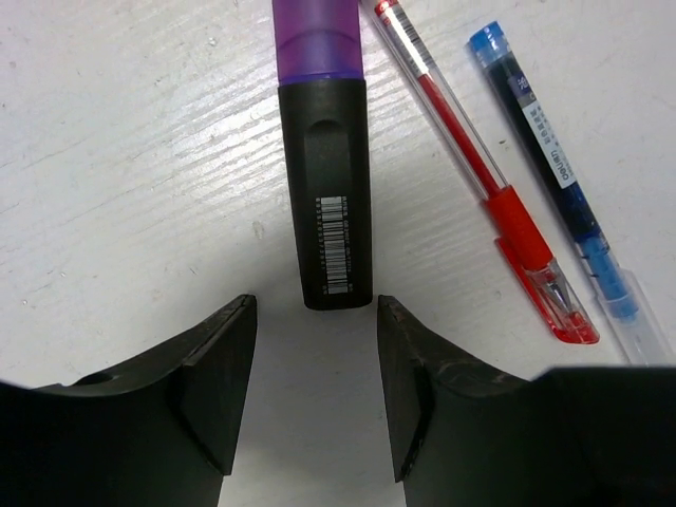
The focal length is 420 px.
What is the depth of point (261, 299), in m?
0.151
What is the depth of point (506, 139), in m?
0.141
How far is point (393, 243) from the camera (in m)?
0.147
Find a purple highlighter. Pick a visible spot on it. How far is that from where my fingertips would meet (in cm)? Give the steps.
Where the fingertips would meet: pixel (315, 304), depth: about 14.9 cm
Purple highlighter: pixel (320, 68), depth: about 12.1 cm
Forward = object depth - fingertip depth = 12.1 - 14.9 = -2.8 cm
Right of the fingertips: about 0.3 cm
Down from the fingertips: about -7.2 cm
Total distance = sqrt(forward^2 + right^2 + down^2) = sqrt((-2.8)^2 + 0.3^2 + (-7.2)^2) = 7.7 cm
